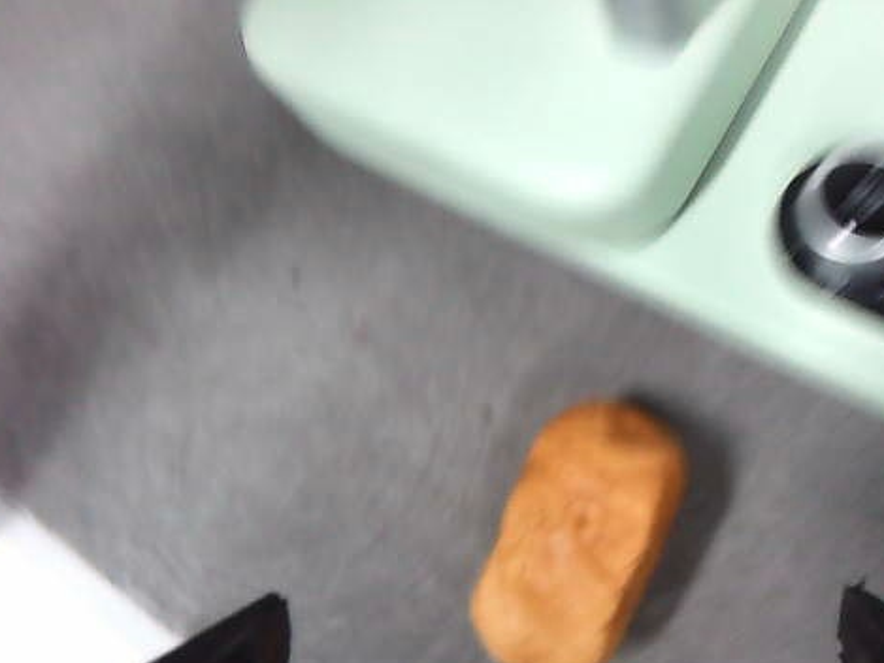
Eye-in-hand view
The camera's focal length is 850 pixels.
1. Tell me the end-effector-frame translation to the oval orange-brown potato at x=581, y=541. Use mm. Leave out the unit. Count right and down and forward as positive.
+5, +56, +121
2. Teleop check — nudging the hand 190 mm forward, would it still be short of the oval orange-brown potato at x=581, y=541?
No.
